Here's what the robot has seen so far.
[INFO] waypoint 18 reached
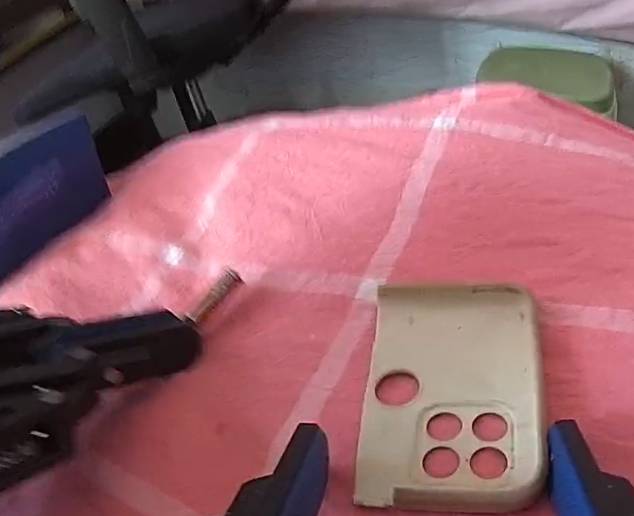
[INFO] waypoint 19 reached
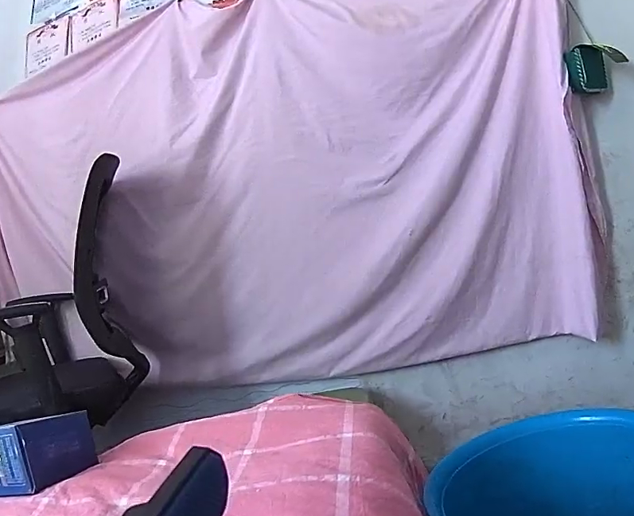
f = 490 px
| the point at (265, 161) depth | 1287 millimeters |
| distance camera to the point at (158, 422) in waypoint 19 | 1403 millimeters |
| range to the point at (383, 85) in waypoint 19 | 1239 millimeters |
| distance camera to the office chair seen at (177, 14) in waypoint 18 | 730 millimeters |
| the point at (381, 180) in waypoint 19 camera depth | 1243 millimeters |
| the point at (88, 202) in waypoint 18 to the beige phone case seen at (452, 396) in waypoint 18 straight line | 289 millimeters |
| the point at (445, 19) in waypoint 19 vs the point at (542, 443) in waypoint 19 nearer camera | the point at (542, 443) in waypoint 19 |
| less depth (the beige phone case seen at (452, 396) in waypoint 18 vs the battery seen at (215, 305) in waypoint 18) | the beige phone case |
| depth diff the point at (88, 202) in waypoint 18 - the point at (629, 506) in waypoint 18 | 250 millimeters |
